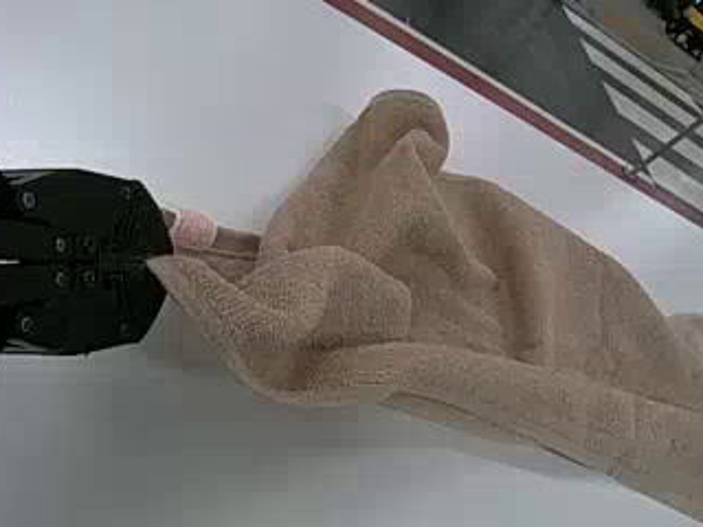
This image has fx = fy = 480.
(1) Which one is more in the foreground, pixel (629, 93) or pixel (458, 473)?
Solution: Pixel (458, 473)
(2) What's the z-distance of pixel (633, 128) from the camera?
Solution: About 3950 mm
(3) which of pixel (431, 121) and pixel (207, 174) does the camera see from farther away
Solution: Pixel (431, 121)
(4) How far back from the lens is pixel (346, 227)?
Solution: About 310 mm
